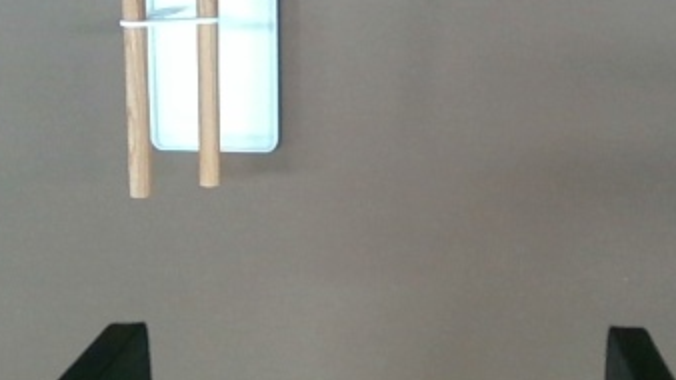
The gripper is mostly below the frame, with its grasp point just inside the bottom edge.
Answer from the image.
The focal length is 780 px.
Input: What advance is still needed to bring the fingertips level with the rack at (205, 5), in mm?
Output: 403 millimeters.
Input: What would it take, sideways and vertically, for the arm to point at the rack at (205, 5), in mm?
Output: 150 millimeters left, then 82 millimeters up.
